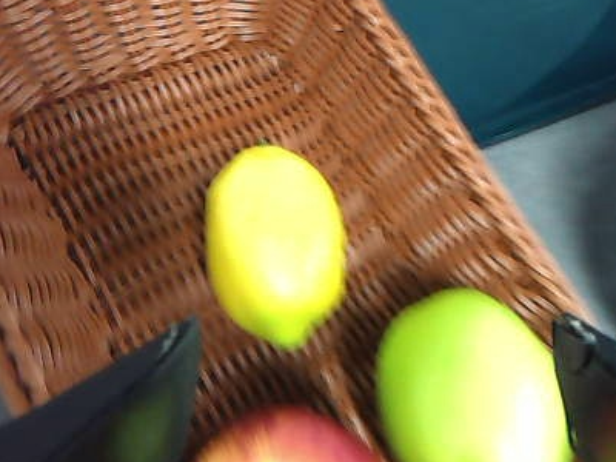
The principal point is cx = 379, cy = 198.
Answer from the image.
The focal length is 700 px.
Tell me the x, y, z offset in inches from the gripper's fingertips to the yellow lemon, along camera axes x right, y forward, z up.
(-1.5, 5.1, 0.4)

